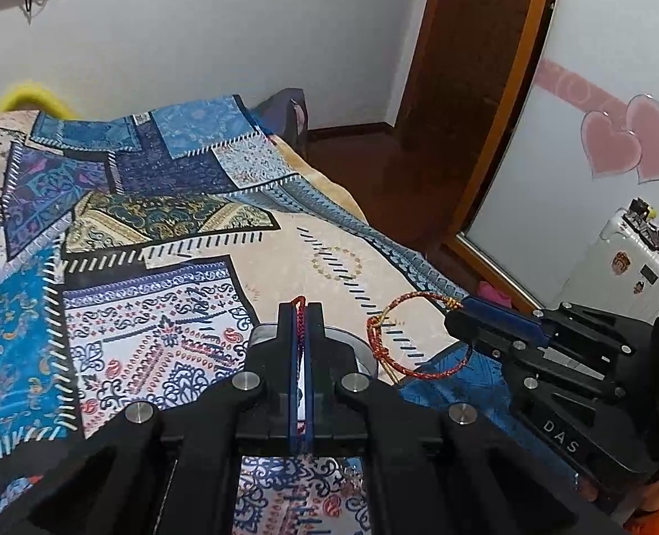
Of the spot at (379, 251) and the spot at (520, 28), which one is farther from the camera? spot at (520, 28)
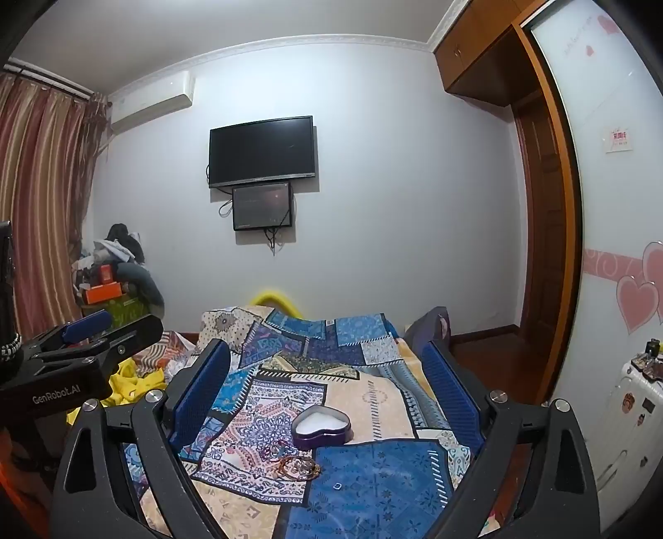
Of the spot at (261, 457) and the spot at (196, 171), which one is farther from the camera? spot at (196, 171)
